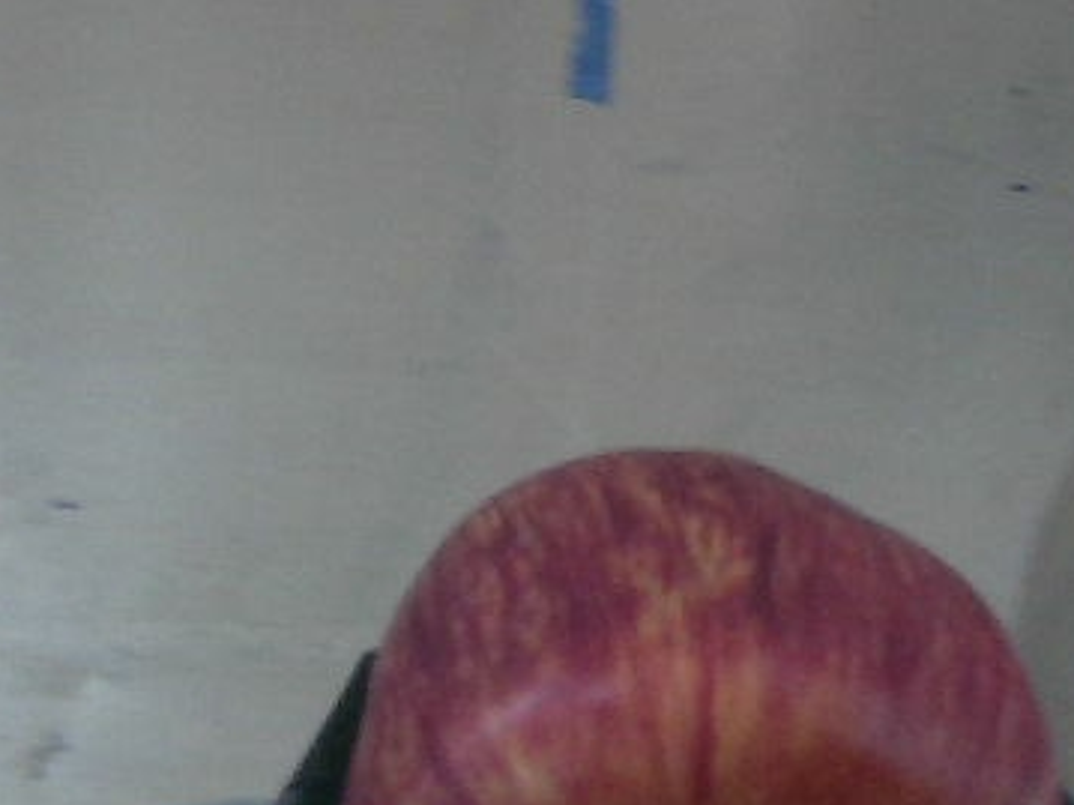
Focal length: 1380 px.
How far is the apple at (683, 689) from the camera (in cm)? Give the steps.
Real size ~ 6.0 cm
Endpoints: (372, 689), (1030, 689)
Size in pixels = 1030 - 372 = 658 px
Depth = focal length * real size / size in pixels = 1380 * 6.0 / 658 = 12.6 cm
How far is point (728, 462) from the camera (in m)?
0.143
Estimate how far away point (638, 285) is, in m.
0.333
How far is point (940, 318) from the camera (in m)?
0.341
